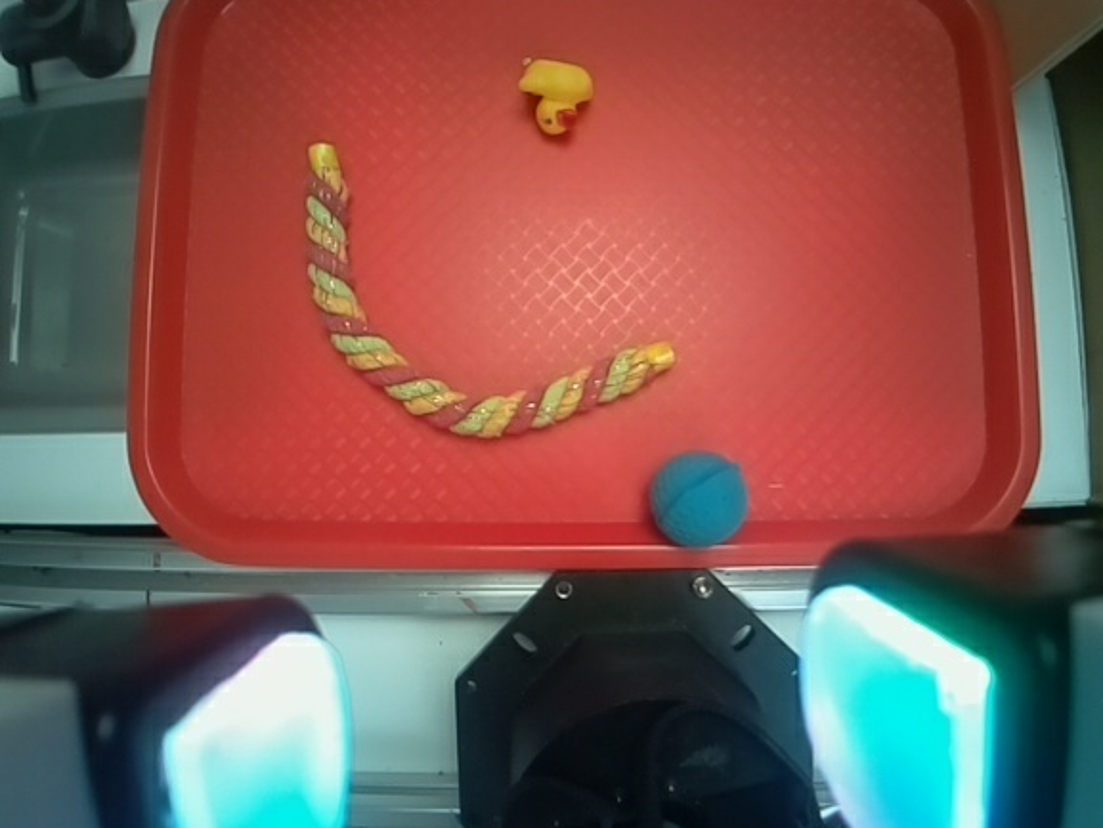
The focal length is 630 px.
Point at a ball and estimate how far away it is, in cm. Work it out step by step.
Position in the image: (698, 498)
Opposite edges: (648, 500), (748, 500)
Apparent span = 748 − 648 = 100 px
Real span ≈ 3.9 cm
Distance = focal length × real span / apparent span = 630 × 3.9 / 100 = 24.6 cm
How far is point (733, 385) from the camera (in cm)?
28.8
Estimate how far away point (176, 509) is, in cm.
26.8
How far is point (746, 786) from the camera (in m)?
0.183
